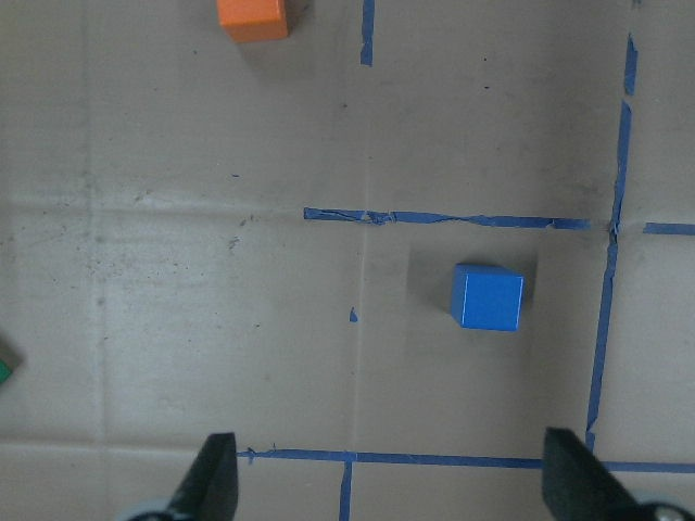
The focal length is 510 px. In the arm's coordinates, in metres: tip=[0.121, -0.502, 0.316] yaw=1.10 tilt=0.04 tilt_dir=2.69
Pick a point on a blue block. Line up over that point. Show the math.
Blue block: pixel (485, 295)
Spot straight below the gripper: (363, 297)
Offset right in the picture ≈ 0.102 m
Offset up in the picture ≈ 0.007 m
Picture right, in the arm's axes = (cos(yaw), sin(yaw)) = (cos(1.10), sin(1.10)) = (0.454, 0.891)
Picture up, in the arm's axes = (-sin(yaw), cos(yaw)) = (-0.891, 0.454)
Move = offset right · picture right + offset up · picture up = 0.102 · (0.454, 0.891) + 0.007 · (-0.891, 0.454) = (0.040, 0.094) m
Target = tip + move = (0.121, -0.502) + (0.040, 0.094) = (0.161, -0.408) m
Length of the move = √(0.040² + 0.094²) = 0.102 m
Already lined up (within 0.02 m)? 0.102 ≥ 0.02, so no
